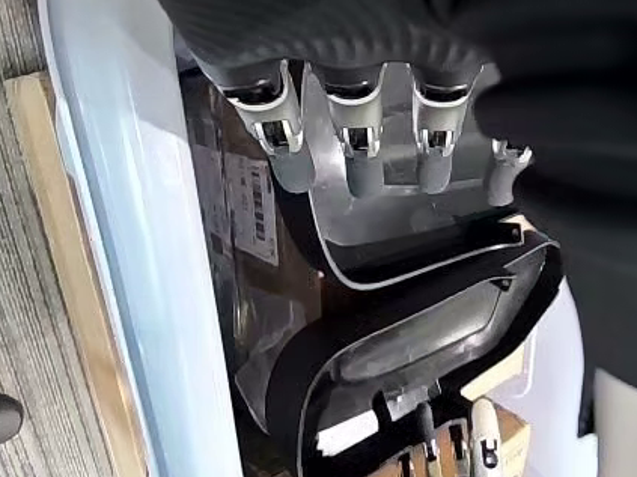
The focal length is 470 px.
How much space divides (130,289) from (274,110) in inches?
2.66

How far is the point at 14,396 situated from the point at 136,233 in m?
0.540

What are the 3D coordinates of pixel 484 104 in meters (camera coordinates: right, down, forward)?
(0.024, -0.019, 0.067)

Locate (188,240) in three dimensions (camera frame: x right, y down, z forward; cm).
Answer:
(-3.8, 0.1, 14.7)

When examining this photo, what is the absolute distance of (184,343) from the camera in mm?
152

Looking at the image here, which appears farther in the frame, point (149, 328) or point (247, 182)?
point (247, 182)

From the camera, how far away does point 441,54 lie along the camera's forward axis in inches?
3.73

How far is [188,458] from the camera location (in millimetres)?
161

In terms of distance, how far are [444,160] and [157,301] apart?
4.21 inches

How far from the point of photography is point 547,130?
0.054 m

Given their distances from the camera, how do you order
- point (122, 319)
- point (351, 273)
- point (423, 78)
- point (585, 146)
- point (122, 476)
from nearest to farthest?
1. point (585, 146)
2. point (423, 78)
3. point (122, 319)
4. point (351, 273)
5. point (122, 476)

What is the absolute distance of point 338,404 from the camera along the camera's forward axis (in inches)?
11.47

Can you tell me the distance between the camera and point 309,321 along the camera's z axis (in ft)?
0.993

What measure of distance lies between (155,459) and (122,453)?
38.9cm

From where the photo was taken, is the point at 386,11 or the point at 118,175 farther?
the point at 118,175

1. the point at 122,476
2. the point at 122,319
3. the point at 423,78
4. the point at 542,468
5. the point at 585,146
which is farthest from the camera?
the point at 122,476

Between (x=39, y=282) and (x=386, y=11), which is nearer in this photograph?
(x=386, y=11)

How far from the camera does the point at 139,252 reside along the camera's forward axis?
144mm

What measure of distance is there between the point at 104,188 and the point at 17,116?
1.380 ft

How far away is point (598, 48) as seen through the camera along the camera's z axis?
46mm

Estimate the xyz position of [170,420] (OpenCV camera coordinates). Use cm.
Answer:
(-4.8, 6.0, 15.9)

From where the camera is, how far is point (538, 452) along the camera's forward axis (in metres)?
0.459

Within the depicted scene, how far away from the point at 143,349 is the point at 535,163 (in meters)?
0.132
